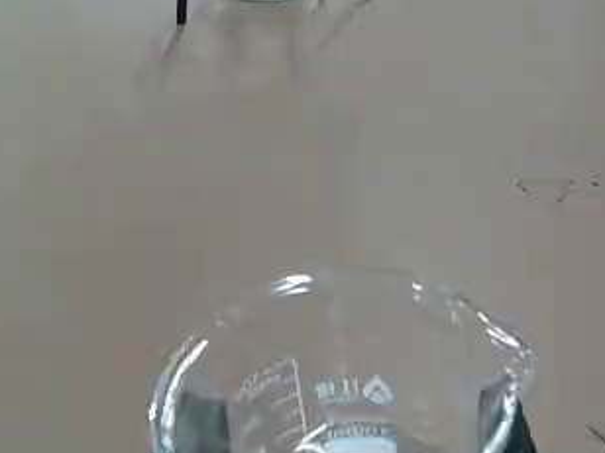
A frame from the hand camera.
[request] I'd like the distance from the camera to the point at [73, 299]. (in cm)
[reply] Close to 26.5 cm.
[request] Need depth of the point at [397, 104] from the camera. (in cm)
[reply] Its depth is about 35.1 cm.
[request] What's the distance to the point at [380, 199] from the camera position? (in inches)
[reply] It's 11.6 in away.
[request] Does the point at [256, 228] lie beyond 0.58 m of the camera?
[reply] no
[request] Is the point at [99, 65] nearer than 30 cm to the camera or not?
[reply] no
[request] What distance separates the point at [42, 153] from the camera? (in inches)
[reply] The camera is 13.5 in from the point at [42, 153].
